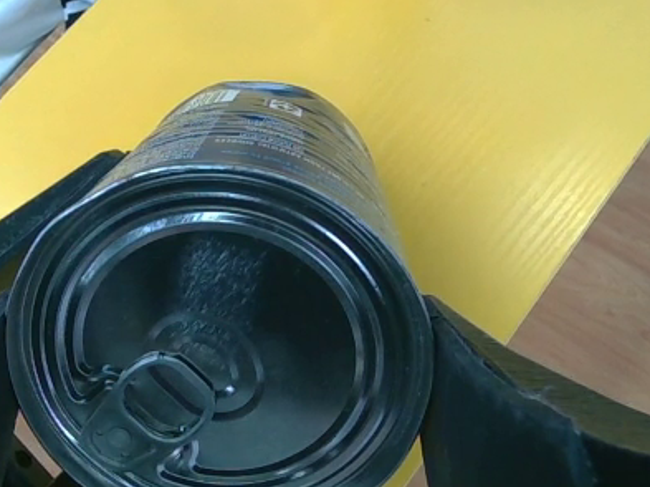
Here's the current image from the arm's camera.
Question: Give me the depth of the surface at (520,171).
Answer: Approximately 0.258 metres.

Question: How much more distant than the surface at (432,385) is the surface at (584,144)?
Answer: Approximately 0.135 metres.

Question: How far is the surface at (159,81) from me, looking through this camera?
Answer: Approximately 0.280 metres.

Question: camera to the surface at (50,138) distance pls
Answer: Approximately 0.272 metres.

